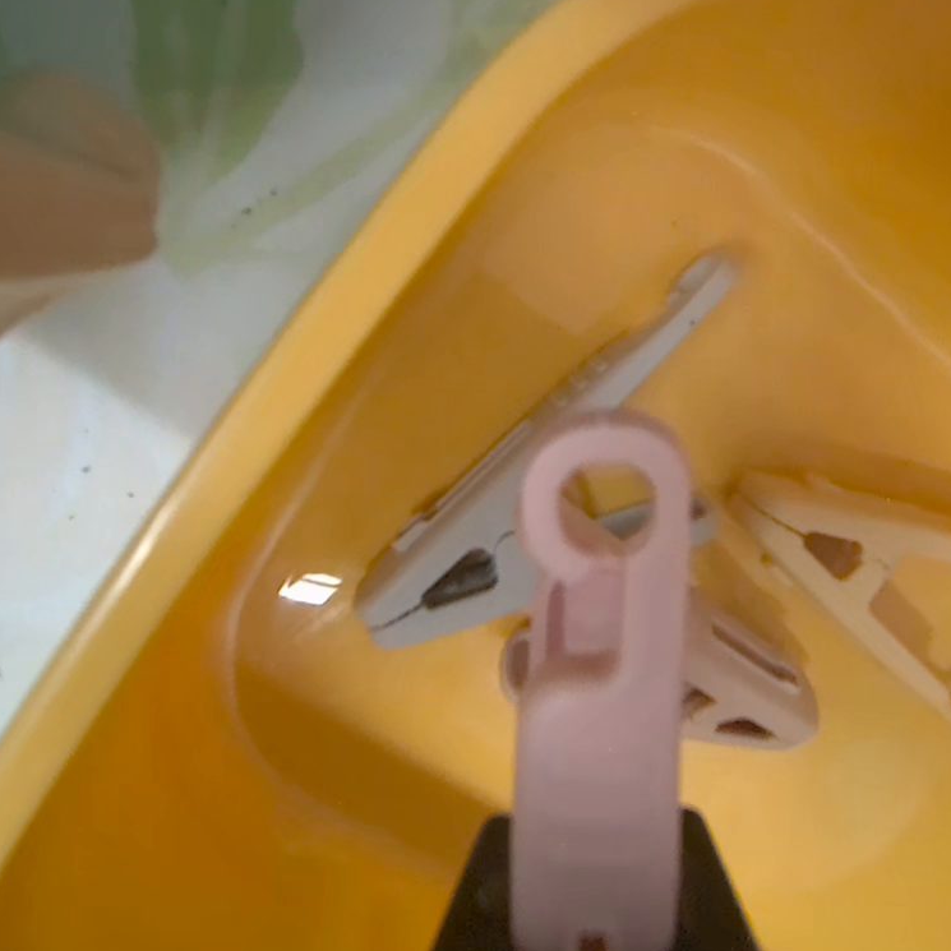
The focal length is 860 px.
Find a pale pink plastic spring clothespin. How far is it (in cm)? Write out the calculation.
Pixel: (587, 735)
Endpoints: (517, 749), (678, 753)
Span in the image = √((678 - 517)² + (753 - 749)²) = 161 px
Real span ≈ 1.4 cm
Depth = focal length · real span / span in the image = 860 · 1.4 / 161 = 7.5 cm
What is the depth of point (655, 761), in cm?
7.3
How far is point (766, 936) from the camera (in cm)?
18.4
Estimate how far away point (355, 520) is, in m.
0.141
